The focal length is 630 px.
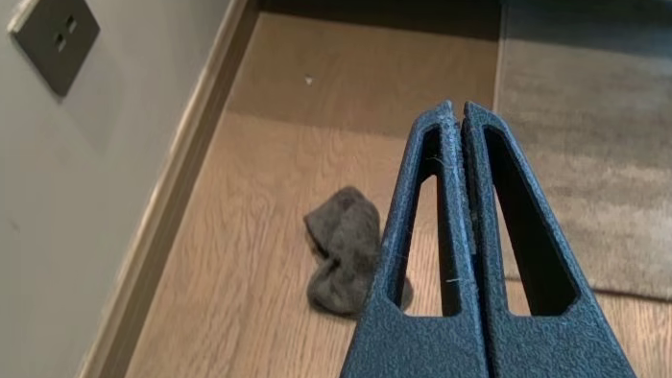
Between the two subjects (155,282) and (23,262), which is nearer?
(23,262)

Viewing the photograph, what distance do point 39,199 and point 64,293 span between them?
118 mm

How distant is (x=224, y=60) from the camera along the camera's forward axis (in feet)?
3.088

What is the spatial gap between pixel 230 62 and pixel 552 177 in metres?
0.502

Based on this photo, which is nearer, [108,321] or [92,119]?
[92,119]

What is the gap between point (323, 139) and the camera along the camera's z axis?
0.917 m

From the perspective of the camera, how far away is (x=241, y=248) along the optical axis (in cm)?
84.4

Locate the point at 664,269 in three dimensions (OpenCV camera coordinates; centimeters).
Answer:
(42.4, 10.5, 77.4)

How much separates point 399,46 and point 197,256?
447 millimetres

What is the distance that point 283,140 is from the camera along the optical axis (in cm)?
92.2

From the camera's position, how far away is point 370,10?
103.6cm

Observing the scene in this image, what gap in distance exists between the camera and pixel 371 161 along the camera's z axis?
892 millimetres

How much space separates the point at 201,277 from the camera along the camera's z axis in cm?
83.0

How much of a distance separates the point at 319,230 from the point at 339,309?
0.100m

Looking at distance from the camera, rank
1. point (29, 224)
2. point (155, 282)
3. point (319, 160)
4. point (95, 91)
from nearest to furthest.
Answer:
1. point (29, 224)
2. point (95, 91)
3. point (155, 282)
4. point (319, 160)

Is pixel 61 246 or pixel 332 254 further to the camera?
pixel 332 254

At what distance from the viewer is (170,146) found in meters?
0.831

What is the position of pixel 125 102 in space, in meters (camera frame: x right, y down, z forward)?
(-0.225, -0.094, 0.699)

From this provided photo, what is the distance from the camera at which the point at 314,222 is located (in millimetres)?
808

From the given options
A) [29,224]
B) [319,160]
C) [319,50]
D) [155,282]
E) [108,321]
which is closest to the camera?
[29,224]

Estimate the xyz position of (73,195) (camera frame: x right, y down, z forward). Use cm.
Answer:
(-25.0, 0.5, 63.3)

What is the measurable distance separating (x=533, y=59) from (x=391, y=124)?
10.00 inches

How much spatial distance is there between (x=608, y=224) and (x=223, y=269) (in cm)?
50.9
